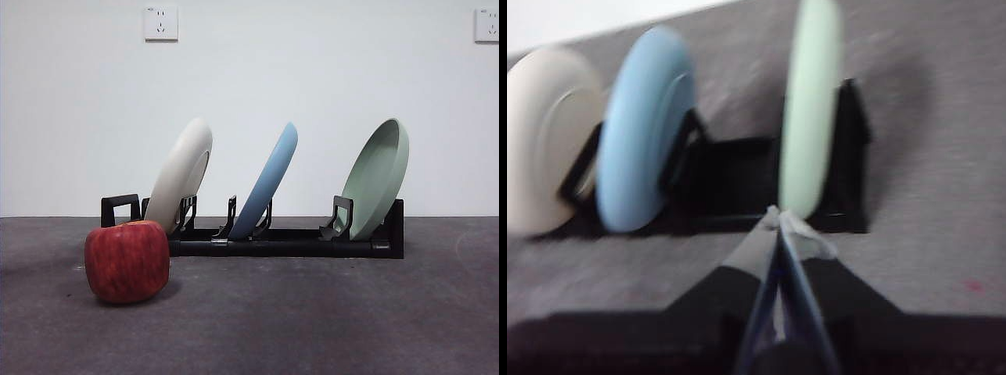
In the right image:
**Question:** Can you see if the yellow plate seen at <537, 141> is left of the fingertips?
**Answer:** yes

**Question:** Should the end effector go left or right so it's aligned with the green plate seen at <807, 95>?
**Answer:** Right, no doubt.

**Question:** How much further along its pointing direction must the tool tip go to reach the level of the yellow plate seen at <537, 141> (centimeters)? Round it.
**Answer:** Roughly 29 cm.

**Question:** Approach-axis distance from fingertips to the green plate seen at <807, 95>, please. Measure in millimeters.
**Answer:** Something like 172 mm.

